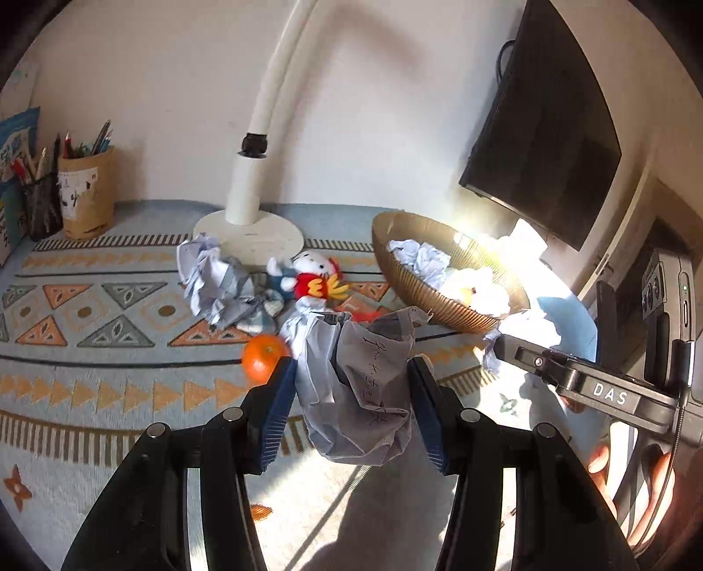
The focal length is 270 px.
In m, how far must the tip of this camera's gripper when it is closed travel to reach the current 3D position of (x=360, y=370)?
0.04

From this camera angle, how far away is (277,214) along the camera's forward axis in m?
0.44

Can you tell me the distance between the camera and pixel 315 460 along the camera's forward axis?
0.558 feet

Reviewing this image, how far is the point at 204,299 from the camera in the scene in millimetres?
206

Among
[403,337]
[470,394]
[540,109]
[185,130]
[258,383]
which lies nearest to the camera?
[403,337]

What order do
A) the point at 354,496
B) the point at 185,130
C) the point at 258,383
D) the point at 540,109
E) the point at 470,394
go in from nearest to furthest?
the point at 354,496 → the point at 258,383 → the point at 470,394 → the point at 185,130 → the point at 540,109

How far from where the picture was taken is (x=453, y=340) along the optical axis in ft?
1.10

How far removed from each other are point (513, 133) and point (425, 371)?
537mm

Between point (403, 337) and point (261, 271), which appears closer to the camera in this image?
point (403, 337)

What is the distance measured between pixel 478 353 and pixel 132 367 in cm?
39.3

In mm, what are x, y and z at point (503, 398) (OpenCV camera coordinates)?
(192, 130, 276)

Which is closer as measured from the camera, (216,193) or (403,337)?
(403,337)

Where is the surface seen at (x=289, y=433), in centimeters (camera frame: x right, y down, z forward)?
(-4.5, 10.6, 18.1)

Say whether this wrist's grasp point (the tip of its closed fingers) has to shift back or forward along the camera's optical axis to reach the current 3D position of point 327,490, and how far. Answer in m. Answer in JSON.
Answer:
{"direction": "forward", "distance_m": 0.023}

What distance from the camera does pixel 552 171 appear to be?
49.1 cm

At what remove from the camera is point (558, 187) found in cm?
54.1

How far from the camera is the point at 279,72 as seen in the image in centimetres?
24.3

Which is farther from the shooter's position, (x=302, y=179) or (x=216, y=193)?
(x=302, y=179)

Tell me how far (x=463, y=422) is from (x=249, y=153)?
36.7cm

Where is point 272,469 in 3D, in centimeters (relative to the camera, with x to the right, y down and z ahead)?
(-5.3, 12.3, 15.4)

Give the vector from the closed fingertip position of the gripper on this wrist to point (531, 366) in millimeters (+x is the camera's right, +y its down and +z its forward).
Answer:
(120, 13, 12)

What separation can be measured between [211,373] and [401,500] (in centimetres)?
18.3

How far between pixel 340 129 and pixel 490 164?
28.9 centimetres

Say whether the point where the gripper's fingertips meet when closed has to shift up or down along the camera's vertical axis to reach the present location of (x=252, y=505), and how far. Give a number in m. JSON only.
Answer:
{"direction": "down", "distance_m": 0.104}

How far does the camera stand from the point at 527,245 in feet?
1.82

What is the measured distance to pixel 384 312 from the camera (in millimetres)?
337

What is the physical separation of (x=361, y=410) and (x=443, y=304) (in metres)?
0.21
